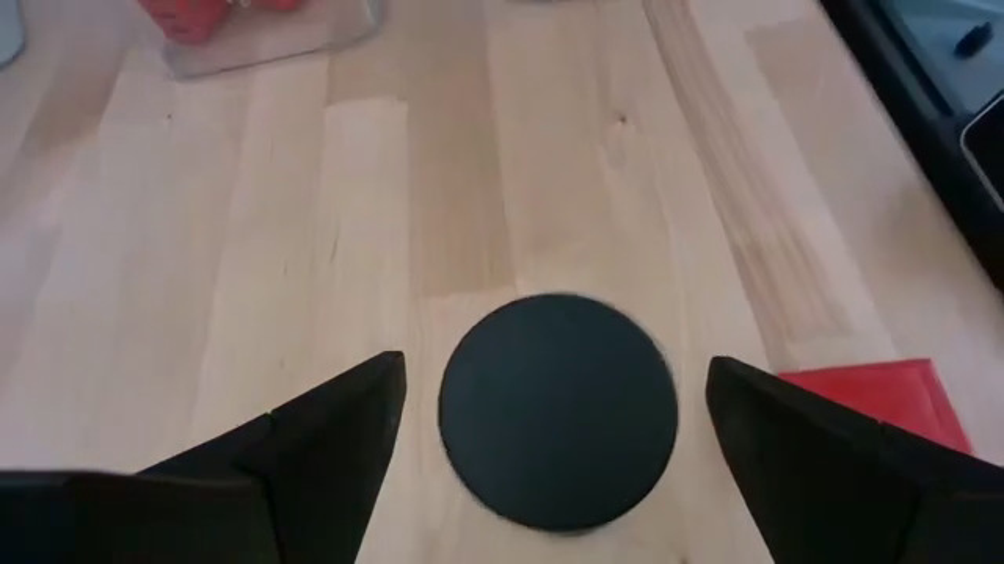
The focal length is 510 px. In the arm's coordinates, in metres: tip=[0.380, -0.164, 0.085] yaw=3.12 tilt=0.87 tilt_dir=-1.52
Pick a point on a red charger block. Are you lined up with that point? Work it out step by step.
Red charger block: at (890, 390)
Going straight down, the gripper lands at: (553, 375)
Offset right in the image ≈ 0.114 m
Offset up in the image ≈ 0.016 m, ignoring height (the point only appears below the landing spot because of the viewpoint)
Image right, in the arm's axes = (cos(yaw), sin(yaw)) = (cos(3.12), sin(3.12)) = (-1.000, 0.022)
Image up, in the arm's axes = (-sin(yaw), cos(yaw)) = (-0.022, -1.000)
Move = offset right × image right + offset up × image up = 0.114 × (-1.000, 0.022) + 0.016 × (-0.022, -1.000) = (-0.114, -0.013) m
Target = tip + move = (0.380, -0.164) + (-0.114, -0.013) = (0.266, -0.177) m
Distance to move = √((-0.114)² + (-0.013)²) = 0.115 m
Lined up (within 0.02 m)? 0.115 ≥ 0.02, so no
